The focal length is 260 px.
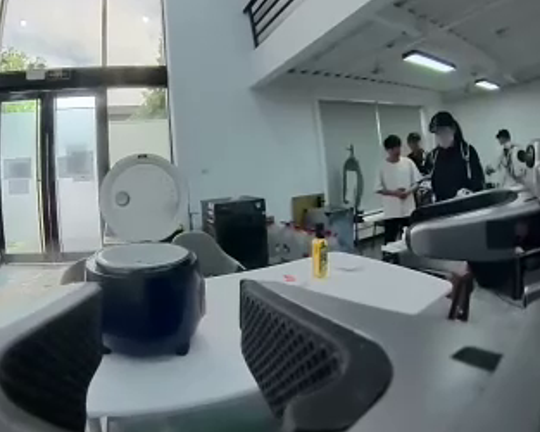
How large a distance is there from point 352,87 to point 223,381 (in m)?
5.96

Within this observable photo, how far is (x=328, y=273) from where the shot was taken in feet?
4.18

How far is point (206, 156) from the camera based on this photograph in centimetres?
392.8

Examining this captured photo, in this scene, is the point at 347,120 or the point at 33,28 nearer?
the point at 33,28

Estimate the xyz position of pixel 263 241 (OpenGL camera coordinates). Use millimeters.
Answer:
(-79, -308, -3375)

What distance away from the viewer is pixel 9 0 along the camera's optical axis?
1986 millimetres

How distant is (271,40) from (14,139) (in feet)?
14.05

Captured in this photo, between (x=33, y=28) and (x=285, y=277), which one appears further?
(x=33, y=28)

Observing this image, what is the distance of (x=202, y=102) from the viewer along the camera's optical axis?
3794mm

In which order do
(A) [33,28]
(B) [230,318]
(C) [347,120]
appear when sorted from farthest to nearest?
1. (C) [347,120]
2. (A) [33,28]
3. (B) [230,318]

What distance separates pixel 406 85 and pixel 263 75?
451.4 centimetres

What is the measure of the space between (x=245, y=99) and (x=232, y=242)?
245.0 cm

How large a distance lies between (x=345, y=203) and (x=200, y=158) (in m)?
3.10

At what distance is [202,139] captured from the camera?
152.28 inches

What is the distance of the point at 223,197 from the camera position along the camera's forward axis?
415.1cm

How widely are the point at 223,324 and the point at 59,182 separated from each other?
3862mm

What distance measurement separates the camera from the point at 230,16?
383.7 centimetres

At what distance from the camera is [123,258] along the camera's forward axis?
24.74 inches

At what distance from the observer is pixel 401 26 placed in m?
2.73

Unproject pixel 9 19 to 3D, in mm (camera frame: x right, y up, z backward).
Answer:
(-4076, 3189, -2091)

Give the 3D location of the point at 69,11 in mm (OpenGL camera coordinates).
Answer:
(-3097, 3397, -2632)

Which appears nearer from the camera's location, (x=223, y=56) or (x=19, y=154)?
(x=19, y=154)

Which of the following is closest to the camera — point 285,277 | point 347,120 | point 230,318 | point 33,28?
point 230,318
